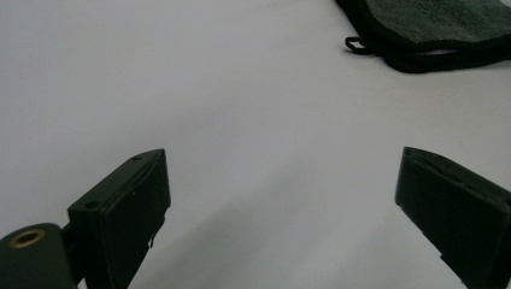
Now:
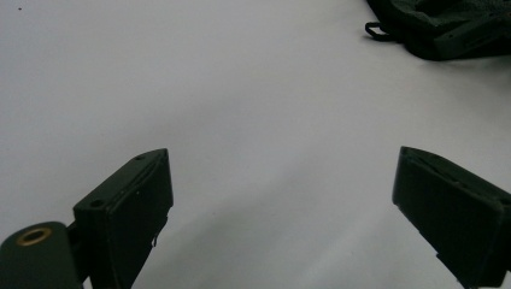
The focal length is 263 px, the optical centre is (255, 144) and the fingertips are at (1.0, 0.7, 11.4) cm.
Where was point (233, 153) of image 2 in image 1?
[225, 157]
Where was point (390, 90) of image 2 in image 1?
[371, 101]
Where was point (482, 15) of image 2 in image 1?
[457, 30]
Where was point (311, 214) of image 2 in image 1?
[305, 218]
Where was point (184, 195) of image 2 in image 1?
[179, 200]
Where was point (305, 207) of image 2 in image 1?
[299, 211]
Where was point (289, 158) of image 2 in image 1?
[280, 163]
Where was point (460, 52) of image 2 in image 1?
[435, 65]
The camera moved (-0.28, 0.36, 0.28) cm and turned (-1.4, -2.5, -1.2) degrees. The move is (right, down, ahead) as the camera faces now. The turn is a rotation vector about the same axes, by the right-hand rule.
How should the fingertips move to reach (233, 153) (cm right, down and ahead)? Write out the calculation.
Same point in image 1: (225, 157)
Lens distortion: small
Corrected for the turn = (225, 157) rotated by (1.4, 2.5, 1.2) degrees = (236, 150)
Parallax in x = 236 - 233 = 3 px, too small to triangulate
Estimated depth ~ 15.8 cm
Right of the camera = (x - centre x) * depth / focal length = (233 - 255) * 15.8 / 263 = -1.3 cm
Down from the camera = (y - centre y) * depth / focal length = (153 - 144) * 15.8 / 263 = 0.5 cm
Offset = (right, down, depth) - fingertips = (-1.3, 0.5, 15.8) - (1.0, 0.7, 11.4) = (-2.3, -0.2, 4.4) cm
Between the fingers? no
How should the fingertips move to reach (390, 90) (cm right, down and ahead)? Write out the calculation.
Same point in image 1: (371, 101)
Lens distortion: small
Corrected for the turn = (371, 101) rotated by (1.4, 2.5, 1.2) degrees = (386, 96)
Parallax in y = 96 - 90 = 6 px, too small to triangulate
Estimated depth ~ 20.6 cm
Right of the camera = (x - centre x) * depth / focal length = (390 - 255) * 20.6 / 263 = 10.6 cm
Down from the camera = (y - centre y) * depth / focal length = (90 - 144) * 20.6 / 263 = -4.2 cm
Offset = (right, down, depth) - fingertips = (10.6, -4.2, 20.6) - (1.0, 0.7, 11.4) = (9.6, -4.9, 9.2) cm
Between the fingers? no
